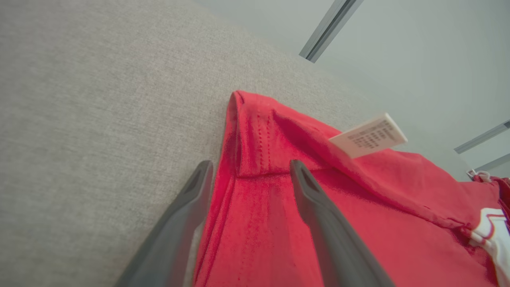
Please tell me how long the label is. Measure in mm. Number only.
34
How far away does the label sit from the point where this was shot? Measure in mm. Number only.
104
